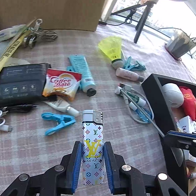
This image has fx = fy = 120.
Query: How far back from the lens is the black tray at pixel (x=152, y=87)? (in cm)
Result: 25.0
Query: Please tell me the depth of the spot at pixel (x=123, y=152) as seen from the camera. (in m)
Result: 0.187
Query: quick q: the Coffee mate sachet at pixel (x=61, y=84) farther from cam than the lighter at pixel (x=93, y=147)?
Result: Yep.
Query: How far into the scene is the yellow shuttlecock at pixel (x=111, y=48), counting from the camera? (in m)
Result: 0.267
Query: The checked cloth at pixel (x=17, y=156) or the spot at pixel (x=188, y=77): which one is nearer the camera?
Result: checked cloth at pixel (x=17, y=156)
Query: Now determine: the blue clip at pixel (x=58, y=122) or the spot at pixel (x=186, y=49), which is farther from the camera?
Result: spot at pixel (x=186, y=49)
